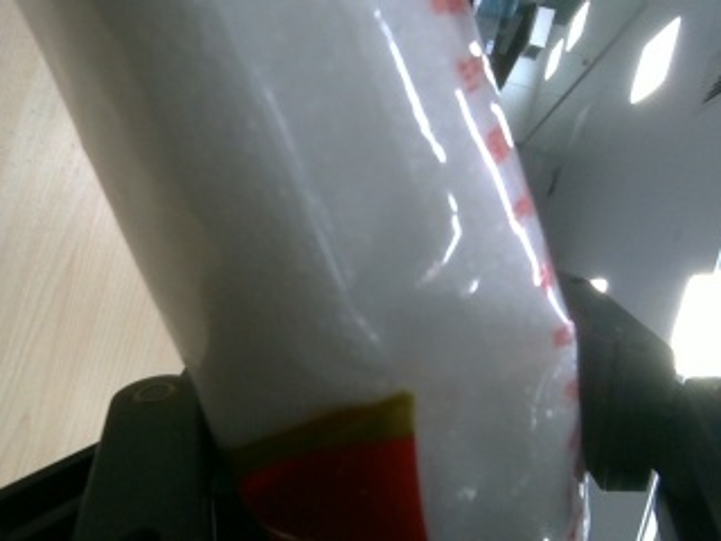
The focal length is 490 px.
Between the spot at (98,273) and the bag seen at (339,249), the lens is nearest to the bag seen at (339,249).
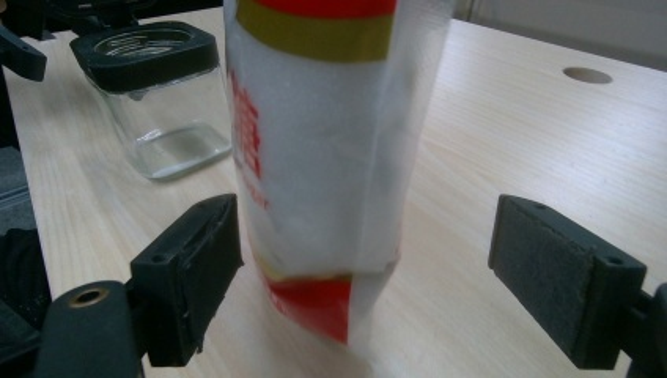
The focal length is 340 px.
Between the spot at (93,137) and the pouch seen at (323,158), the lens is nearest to the pouch seen at (323,158).
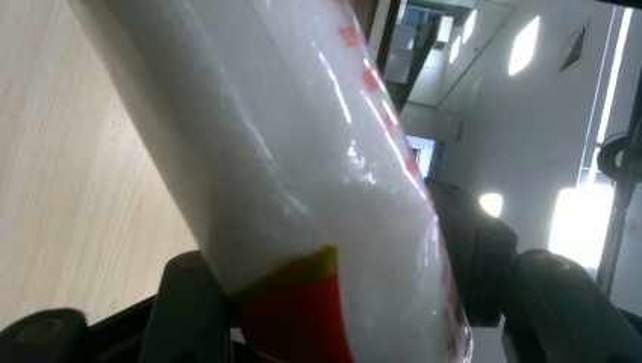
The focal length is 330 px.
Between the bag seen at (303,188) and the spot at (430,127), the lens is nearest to the bag seen at (303,188).
